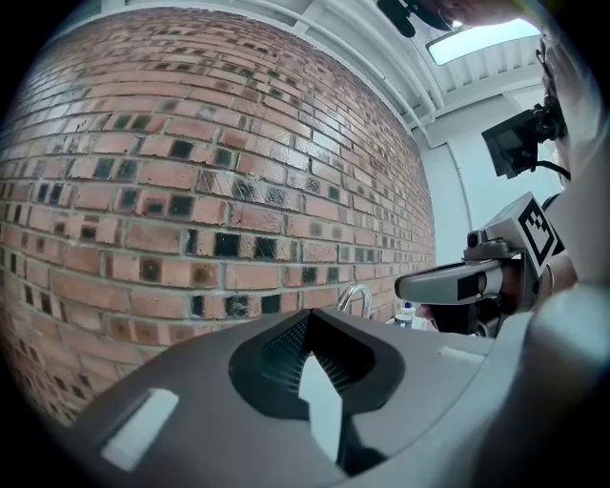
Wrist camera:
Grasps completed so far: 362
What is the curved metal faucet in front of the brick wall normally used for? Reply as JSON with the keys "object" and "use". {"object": "faucet", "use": "dispensing water"}
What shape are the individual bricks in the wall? Rectangular
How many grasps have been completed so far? 362 grasps
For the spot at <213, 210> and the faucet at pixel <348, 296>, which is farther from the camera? the faucet at pixel <348, 296>
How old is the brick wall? Can't tell from the photo
